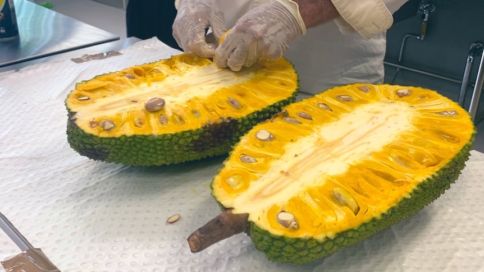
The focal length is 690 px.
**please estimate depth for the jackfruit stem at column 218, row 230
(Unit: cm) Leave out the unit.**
86

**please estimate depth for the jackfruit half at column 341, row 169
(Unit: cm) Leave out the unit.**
96

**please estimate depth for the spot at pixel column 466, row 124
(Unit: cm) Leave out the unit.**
103

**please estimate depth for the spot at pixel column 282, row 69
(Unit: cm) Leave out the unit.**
123

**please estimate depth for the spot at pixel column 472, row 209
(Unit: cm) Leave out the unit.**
105

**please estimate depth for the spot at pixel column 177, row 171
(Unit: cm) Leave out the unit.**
113

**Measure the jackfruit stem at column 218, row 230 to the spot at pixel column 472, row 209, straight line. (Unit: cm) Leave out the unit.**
43

